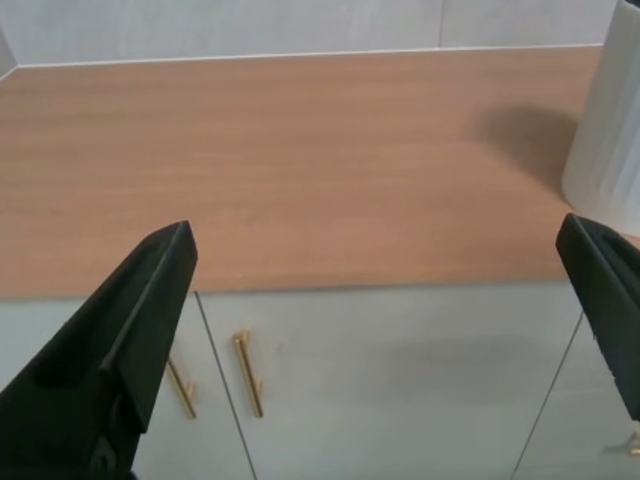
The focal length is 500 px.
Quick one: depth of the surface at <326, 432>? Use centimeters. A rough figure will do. Approximately 68 cm.
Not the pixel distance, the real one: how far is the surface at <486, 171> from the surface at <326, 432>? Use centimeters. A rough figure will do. Approximately 41 cm.
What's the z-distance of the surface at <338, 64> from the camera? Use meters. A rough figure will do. Approximately 0.91 m.
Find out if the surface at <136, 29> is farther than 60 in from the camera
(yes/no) No.
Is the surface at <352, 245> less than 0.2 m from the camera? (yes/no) No.
